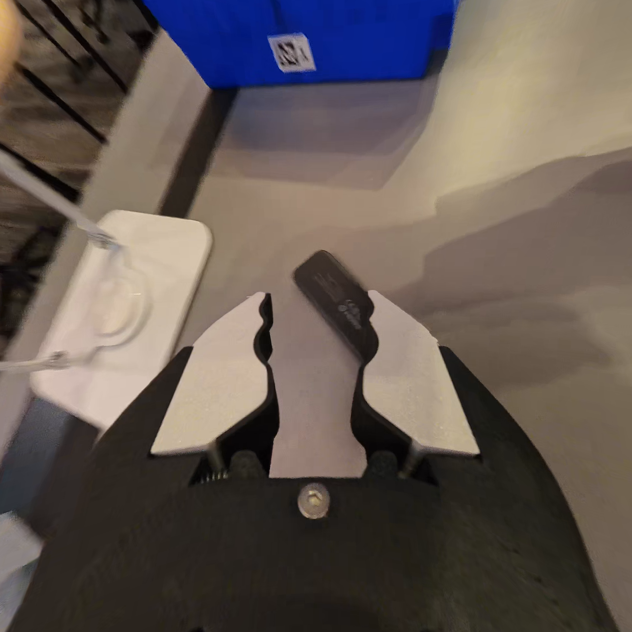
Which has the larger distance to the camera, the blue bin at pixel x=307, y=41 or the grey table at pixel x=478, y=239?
the blue bin
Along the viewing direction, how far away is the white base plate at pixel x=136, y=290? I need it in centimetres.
approximately 28.2 centimetres
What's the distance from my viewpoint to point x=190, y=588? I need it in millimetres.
approximately 39 millimetres
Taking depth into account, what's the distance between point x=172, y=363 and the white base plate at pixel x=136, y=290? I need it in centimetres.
approximately 24.8 centimetres
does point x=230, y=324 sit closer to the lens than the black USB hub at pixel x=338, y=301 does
yes
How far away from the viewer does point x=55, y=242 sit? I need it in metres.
approximately 1.622 metres
